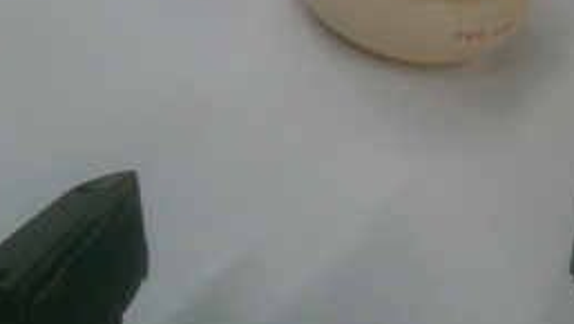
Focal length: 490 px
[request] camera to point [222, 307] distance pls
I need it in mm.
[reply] about 129 millimetres
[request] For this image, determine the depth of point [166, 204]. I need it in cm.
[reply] about 14.7 centimetres
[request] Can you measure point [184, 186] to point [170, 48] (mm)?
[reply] about 65 millimetres
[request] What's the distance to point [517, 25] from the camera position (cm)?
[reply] about 19.0 centimetres
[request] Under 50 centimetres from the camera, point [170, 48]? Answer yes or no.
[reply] yes
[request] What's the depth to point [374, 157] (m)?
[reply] about 0.166 metres
